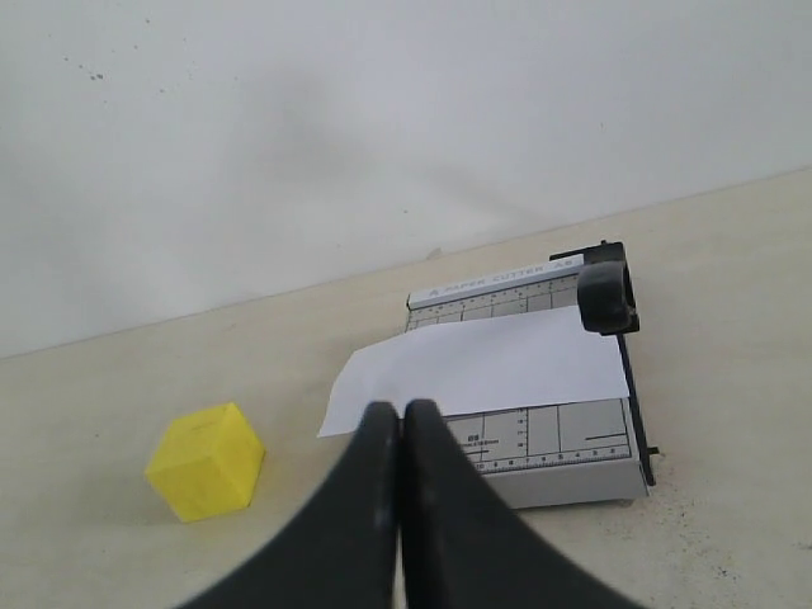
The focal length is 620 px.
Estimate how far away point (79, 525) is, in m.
0.56
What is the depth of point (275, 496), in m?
0.50
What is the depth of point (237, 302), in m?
0.84
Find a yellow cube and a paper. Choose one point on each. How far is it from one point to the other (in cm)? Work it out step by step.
Yellow cube: pixel (207, 459), depth ≈ 47.4 cm
Paper: pixel (537, 358), depth ≈ 45.3 cm
Gap in the image plane ≈ 25.7 cm
Depth gap = 47.4 - 45.3 = 2.1 cm
Straight-line distance = sqrt(gap in the image plane^2 + depth gap^2) = sqrt(25.7^2 + 2.1^2) = 25.8 cm
